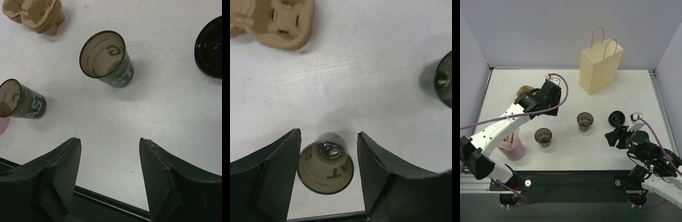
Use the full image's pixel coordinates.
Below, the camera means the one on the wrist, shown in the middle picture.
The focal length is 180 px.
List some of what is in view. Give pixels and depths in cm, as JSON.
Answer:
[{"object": "tray", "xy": [256, 21], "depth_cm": 28.6}]

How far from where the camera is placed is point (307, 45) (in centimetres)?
33.9

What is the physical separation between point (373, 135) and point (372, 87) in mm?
94

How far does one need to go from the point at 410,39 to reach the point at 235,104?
36.0 cm

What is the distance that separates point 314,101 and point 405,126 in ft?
0.601

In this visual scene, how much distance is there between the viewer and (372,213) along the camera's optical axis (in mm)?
89

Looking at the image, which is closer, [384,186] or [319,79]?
[384,186]

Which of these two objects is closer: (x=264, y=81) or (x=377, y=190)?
(x=377, y=190)

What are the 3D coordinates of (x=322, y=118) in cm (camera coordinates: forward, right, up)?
(36.0, -3.6, -1.6)

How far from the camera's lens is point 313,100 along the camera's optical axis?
0.355 metres

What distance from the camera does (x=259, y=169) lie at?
0.072 metres

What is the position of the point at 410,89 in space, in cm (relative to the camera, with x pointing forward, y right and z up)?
(34.2, 12.8, 3.9)

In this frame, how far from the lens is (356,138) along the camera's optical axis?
36.3 cm

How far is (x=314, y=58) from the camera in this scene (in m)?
0.342

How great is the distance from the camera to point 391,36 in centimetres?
32.9

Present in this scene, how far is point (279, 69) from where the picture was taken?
13.72 inches

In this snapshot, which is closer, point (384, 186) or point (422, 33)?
point (384, 186)

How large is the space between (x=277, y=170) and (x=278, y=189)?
11 millimetres
